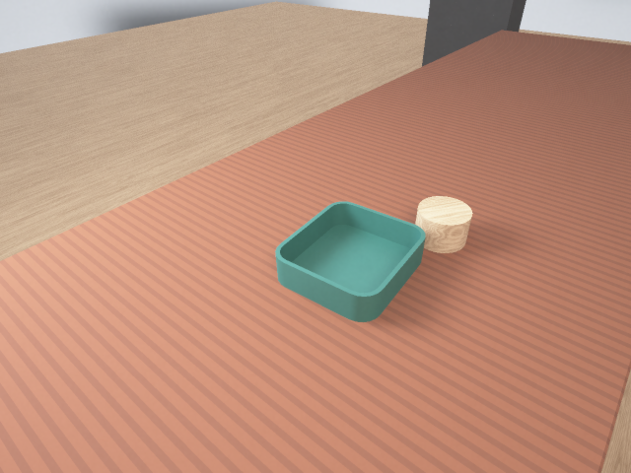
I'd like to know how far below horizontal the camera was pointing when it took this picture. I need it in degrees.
37

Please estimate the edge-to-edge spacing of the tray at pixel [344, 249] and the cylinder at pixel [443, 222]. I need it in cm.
1.0

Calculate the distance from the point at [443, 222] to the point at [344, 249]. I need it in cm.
9.9

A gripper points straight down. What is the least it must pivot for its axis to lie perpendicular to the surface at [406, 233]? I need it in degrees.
90

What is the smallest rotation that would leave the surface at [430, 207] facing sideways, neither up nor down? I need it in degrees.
90

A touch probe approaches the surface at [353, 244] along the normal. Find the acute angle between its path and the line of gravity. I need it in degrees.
0

